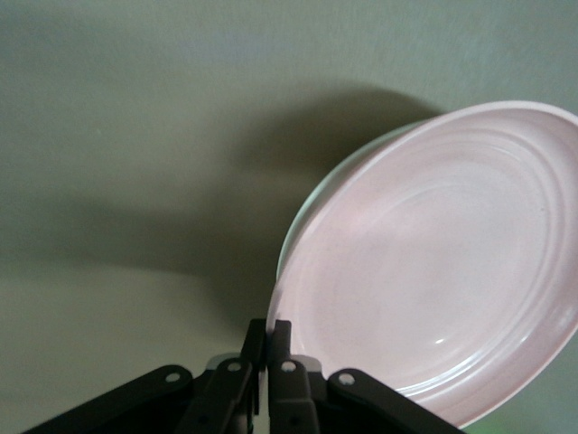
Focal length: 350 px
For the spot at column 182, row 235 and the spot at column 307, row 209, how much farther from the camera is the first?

roughly 1.7 inches

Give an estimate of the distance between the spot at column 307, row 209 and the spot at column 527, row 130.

roughly 3.8 inches

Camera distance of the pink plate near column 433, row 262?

roughly 6.9 inches

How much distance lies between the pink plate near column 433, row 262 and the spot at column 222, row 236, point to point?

roughly 4.7 inches

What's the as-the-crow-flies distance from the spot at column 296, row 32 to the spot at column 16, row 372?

roughly 11.0 inches

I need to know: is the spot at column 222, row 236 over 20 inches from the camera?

no

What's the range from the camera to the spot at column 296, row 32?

roughly 6.7 inches

